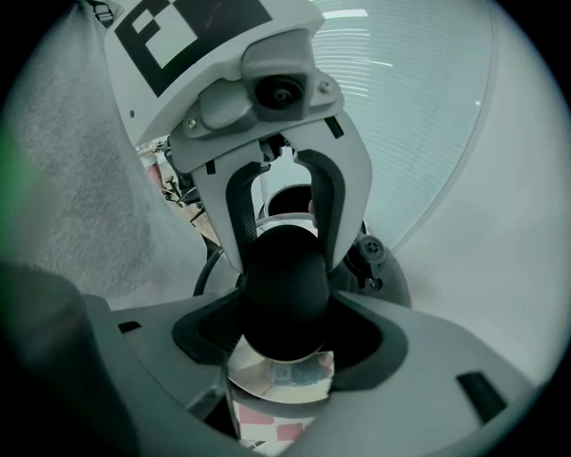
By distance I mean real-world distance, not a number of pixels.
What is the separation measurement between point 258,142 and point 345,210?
80 mm

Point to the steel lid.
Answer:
(281, 378)

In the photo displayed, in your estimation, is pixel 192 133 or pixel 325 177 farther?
pixel 325 177

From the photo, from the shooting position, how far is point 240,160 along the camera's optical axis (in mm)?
87

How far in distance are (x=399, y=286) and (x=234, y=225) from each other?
0.507 feet

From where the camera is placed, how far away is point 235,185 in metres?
0.098

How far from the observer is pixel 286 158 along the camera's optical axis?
2.567 feet

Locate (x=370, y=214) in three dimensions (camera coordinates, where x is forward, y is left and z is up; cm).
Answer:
(62.3, -42.9, 6.1)

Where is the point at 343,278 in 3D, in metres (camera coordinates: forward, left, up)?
(0.107, -0.049, -0.045)

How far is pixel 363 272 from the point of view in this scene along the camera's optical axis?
0.104 metres

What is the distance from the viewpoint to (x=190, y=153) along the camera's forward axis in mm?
80

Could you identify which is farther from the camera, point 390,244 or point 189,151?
point 390,244

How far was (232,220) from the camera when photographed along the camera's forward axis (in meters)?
0.104

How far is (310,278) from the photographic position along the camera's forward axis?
3.37 inches

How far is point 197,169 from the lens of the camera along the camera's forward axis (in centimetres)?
8.8

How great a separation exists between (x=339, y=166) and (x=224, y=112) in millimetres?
81

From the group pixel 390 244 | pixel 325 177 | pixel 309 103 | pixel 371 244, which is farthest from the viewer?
pixel 390 244

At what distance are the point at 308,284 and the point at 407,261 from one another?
0.801 meters
